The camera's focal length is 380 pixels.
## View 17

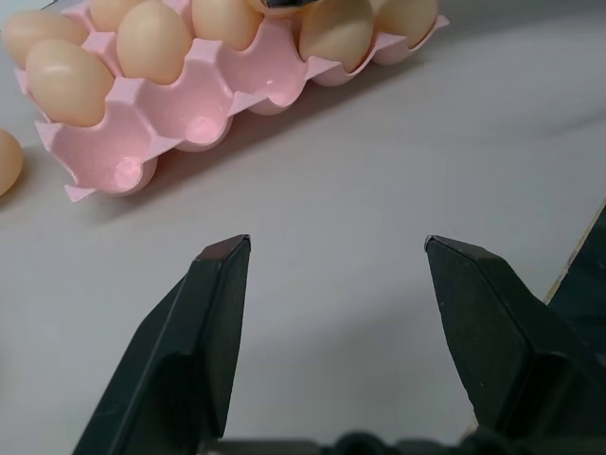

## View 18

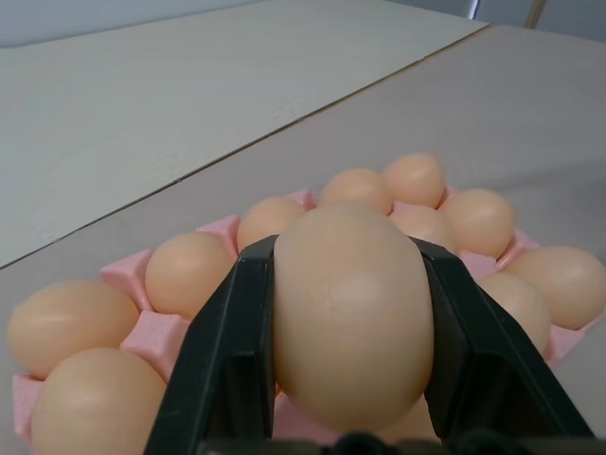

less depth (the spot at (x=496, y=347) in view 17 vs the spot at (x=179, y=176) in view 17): spot at (x=496, y=347) in view 17
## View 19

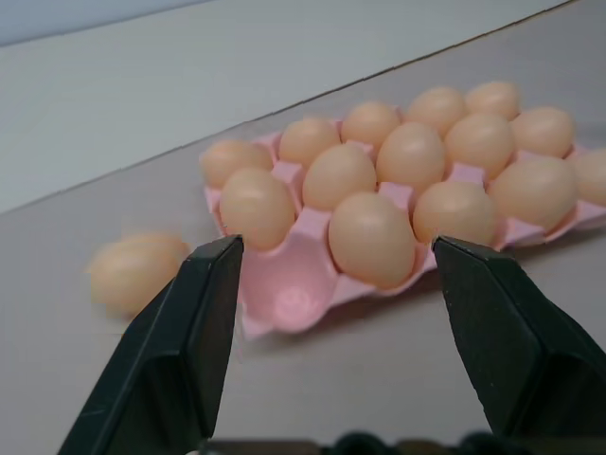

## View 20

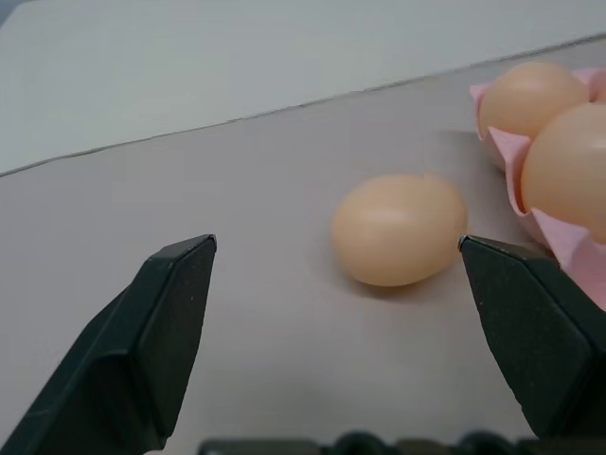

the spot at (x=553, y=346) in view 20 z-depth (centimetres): 6.6
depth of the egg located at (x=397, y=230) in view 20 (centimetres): 11.1
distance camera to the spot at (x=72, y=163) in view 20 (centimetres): 20.8
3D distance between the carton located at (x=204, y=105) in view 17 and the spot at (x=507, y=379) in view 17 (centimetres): 18.9
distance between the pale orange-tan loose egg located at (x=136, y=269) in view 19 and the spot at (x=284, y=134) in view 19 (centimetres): 11.2
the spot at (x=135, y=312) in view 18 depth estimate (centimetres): 14.6
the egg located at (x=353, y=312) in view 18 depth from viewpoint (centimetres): 6.6
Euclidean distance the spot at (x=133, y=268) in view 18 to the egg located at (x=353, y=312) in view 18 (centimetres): 12.4
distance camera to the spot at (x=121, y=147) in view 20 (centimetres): 21.3
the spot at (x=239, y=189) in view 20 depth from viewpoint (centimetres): 17.4
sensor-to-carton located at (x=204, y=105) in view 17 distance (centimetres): 20.3
